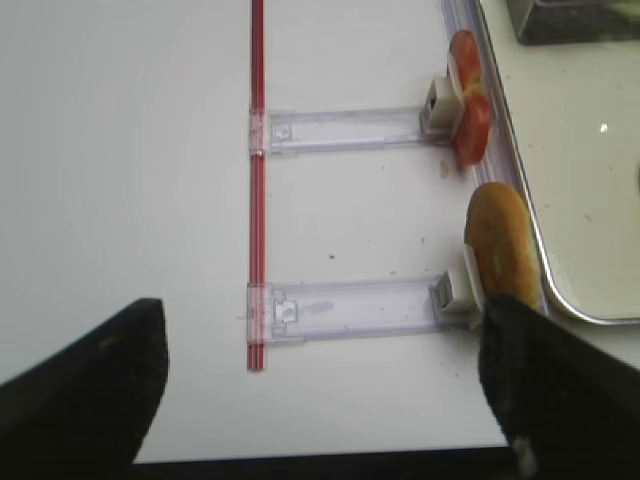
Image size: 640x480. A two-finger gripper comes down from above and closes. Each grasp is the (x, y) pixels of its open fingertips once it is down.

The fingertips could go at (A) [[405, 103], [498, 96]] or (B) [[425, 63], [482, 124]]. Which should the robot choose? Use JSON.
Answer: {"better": "A", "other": "finger_hits_object"}

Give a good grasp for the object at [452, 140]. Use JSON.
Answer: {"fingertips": [[409, 111], [499, 106]]}

